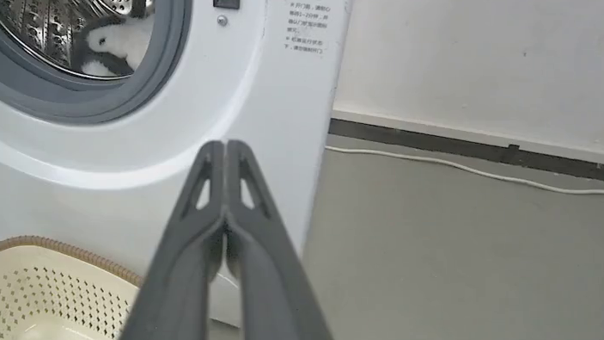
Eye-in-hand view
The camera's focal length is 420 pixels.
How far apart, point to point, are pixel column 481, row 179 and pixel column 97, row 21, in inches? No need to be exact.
31 inches
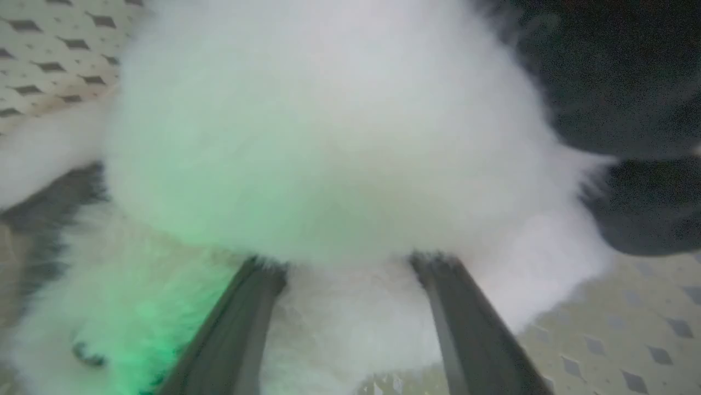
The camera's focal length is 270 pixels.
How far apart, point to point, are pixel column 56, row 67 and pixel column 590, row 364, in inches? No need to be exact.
9 inches
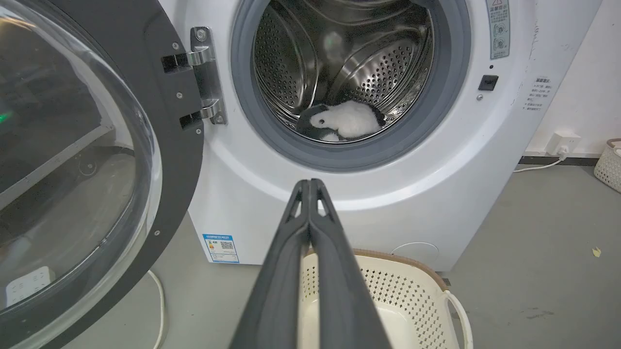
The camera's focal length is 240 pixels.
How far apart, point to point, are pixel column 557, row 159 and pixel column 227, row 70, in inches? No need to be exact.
52 inches
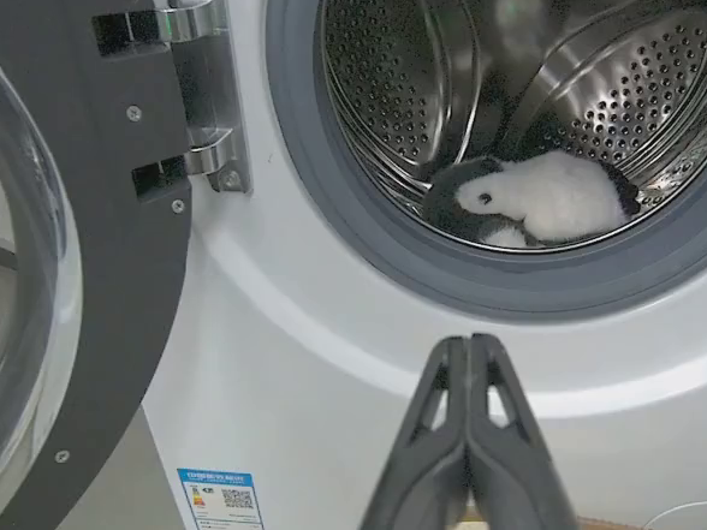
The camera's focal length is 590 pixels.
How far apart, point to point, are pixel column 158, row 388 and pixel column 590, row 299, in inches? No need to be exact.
14 inches
